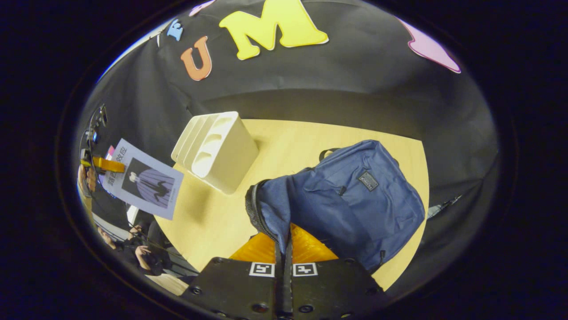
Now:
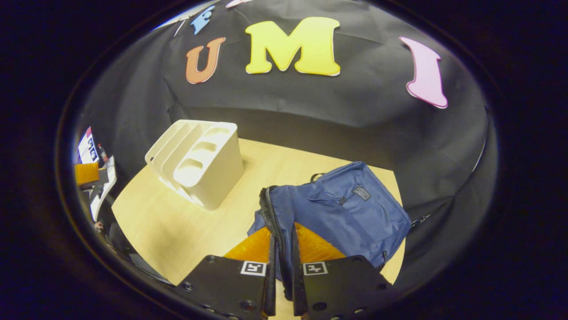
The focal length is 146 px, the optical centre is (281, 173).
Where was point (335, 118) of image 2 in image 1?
[339, 87]
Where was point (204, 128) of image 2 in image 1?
[212, 120]
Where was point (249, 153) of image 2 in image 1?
[263, 132]
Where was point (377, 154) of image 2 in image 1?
[398, 121]
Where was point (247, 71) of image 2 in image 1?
[240, 58]
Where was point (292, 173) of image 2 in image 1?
[305, 149]
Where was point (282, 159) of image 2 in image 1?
[296, 136]
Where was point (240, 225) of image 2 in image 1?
hidden
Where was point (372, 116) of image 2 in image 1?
[380, 80]
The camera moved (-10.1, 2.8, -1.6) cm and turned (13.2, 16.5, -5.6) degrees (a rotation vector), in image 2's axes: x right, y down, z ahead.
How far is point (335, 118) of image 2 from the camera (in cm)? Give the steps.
Same point in image 1: (339, 87)
Lens distortion: too large to triangulate
Depth ≈ 44.3 cm
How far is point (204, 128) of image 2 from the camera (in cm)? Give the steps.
Same point in image 1: (212, 120)
Lens distortion: too large to triangulate
Depth ≈ 46.9 cm
